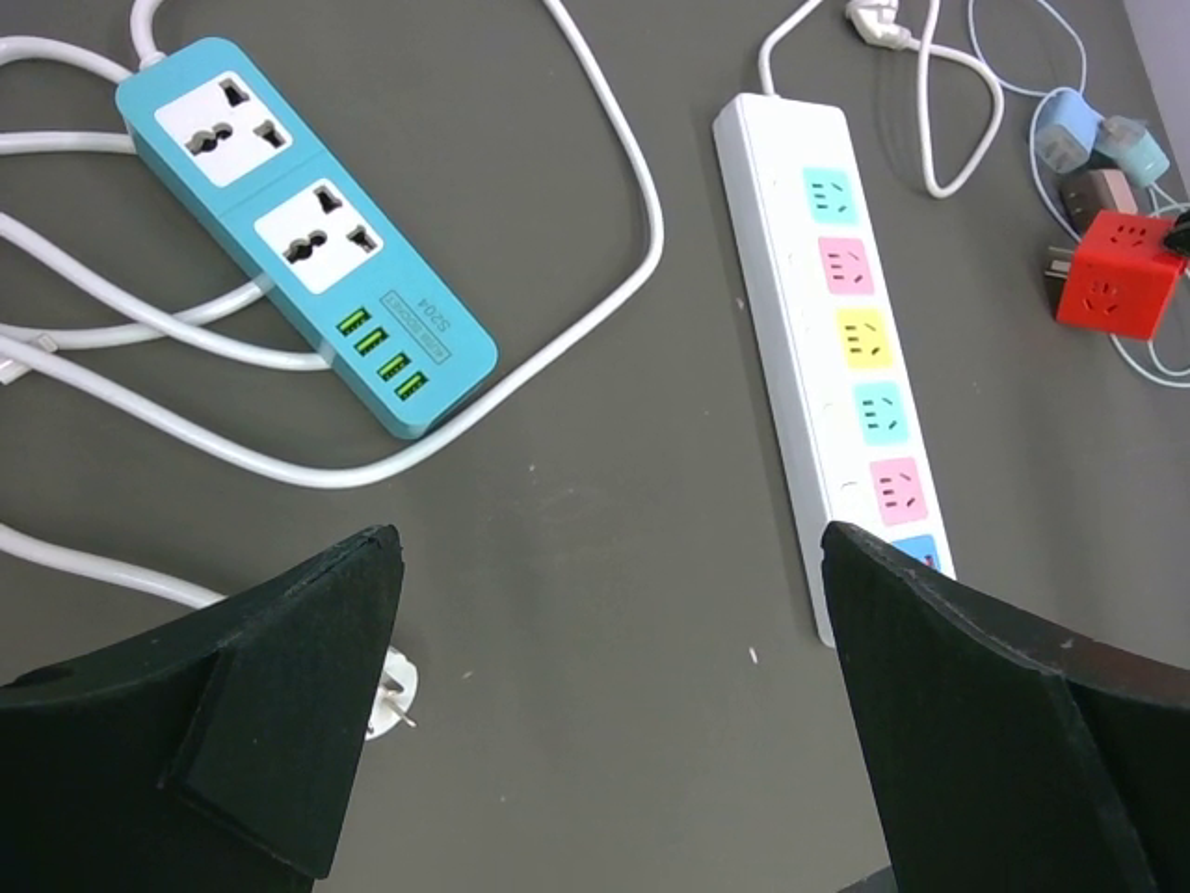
Q1. Which is closer to where the photo was taken from, the teal charger or the plug at (895, 38)? Tell me briefly.
A1. Pretty sure it's the teal charger.

Q2. Hey, how wide's the teal charger in cm? Tell me briefly.
A2. Roughly 5.2 centimetres.

Q3. what length is the teal charger
Measure in cm. Tell me briefly.
A3. close to 15.9 centimetres

